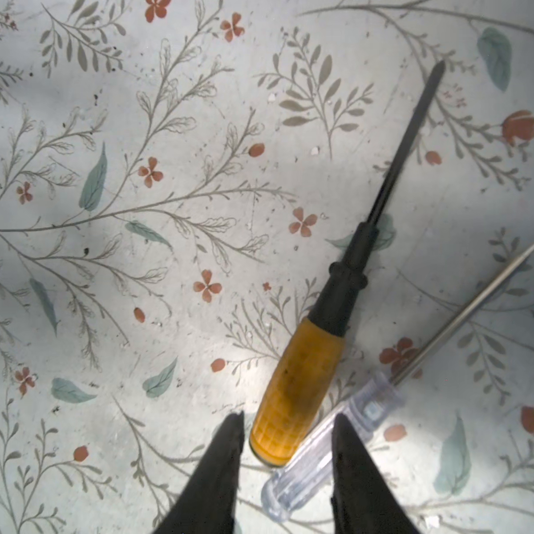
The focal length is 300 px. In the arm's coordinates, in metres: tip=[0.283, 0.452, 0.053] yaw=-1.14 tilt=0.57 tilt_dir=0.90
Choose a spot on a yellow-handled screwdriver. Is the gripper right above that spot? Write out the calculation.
Yellow-handled screwdriver: at (300, 378)
Going straight down, the gripper lands at: (297, 405)
Offset right in the picture ≈ 0.001 m
Offset up in the picture ≈ 0.009 m
Picture right, in the arm's axes = (cos(yaw), sin(yaw)) = (cos(-1.14), sin(-1.14)) = (0.418, -0.909)
Picture up, in the arm's axes = (-sin(yaw), cos(yaw)) = (0.909, 0.418)
Move = offset right × picture right + offset up × picture up = 0.001 × (0.418, -0.909) + 0.009 × (0.909, 0.418) = (0.009, 0.003) m
Target = tip + move = (0.283, 0.452) + (0.009, 0.003) = (0.292, 0.455) m
Distance to move = √(0.009² + 0.003²) = 0.009 m
Lined up (within 0.02 m)? 0.009 < 0.02, so yes
